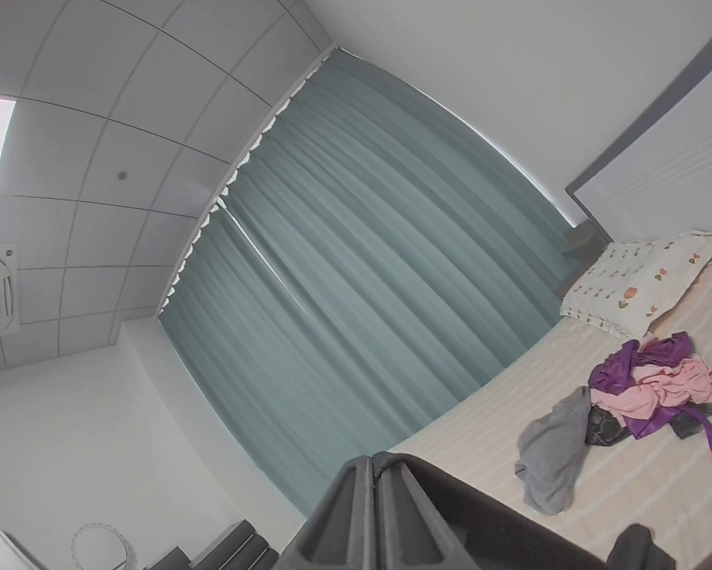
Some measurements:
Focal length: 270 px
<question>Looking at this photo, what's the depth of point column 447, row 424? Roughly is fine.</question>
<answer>About 4 feet from the camera.</answer>
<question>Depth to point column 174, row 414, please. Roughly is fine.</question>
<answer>Looks like 7 feet.</answer>
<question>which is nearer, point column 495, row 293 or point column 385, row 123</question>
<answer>It looks like point column 495, row 293 is nearer.</answer>
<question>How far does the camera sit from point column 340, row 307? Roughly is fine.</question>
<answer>Depth: 6 feet.</answer>
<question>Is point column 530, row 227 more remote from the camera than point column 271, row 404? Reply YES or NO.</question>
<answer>NO</answer>
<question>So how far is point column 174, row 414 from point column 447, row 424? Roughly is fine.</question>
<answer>Around 8 feet.</answer>
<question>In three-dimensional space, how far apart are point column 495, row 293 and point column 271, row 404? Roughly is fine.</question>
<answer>Close to 7 feet.</answer>
